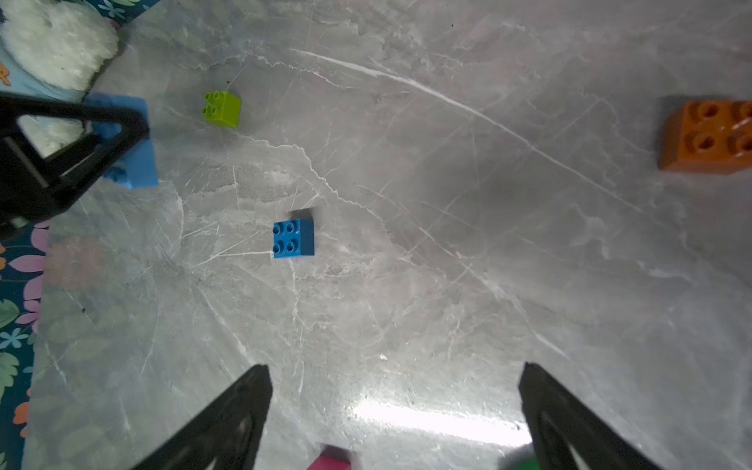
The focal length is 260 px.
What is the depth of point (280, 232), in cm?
24.1
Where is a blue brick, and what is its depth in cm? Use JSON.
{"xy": [293, 232], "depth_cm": 23.6}
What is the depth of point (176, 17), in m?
0.39
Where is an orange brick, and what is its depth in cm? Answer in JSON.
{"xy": [693, 147], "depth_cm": 14.1}
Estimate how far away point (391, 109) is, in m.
0.23
